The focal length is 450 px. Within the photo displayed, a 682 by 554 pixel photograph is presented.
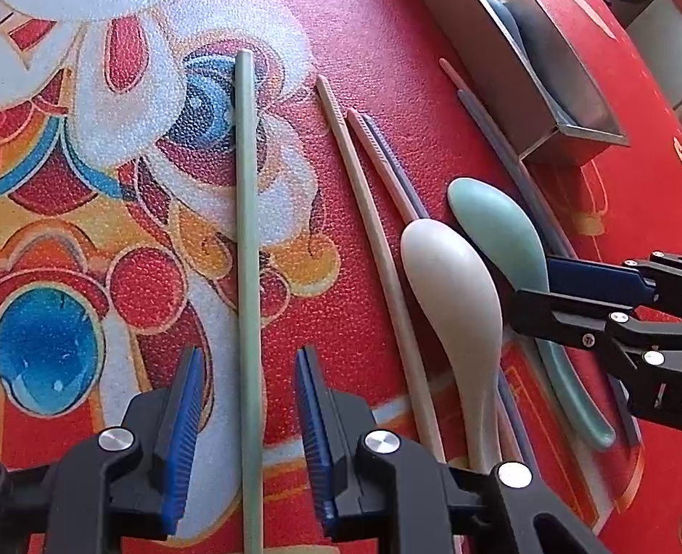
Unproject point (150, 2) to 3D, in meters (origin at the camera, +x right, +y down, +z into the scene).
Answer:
(-0.083, -0.128, 0.165)

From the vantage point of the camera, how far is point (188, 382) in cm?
10.3

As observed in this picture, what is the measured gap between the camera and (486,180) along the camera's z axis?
21.3 centimetres

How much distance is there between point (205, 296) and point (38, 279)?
53 mm

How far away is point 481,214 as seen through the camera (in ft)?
0.607

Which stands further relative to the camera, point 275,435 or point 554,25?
point 554,25

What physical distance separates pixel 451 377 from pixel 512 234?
0.211 feet

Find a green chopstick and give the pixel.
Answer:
[249,311]

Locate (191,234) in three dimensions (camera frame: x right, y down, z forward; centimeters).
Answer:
(-4.9, -1.4, 14.0)

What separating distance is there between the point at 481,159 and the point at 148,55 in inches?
6.54

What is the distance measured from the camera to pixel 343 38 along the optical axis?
207 millimetres

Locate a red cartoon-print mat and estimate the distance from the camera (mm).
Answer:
(32, 86), 128 mm

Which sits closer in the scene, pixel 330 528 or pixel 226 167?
pixel 330 528

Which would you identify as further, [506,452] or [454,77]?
[454,77]

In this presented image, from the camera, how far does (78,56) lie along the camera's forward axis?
140mm

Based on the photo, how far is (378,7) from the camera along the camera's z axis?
0.232 metres

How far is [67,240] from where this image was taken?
12.0 centimetres

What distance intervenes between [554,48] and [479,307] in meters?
0.226

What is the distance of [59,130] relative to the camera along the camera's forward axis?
12.8 cm
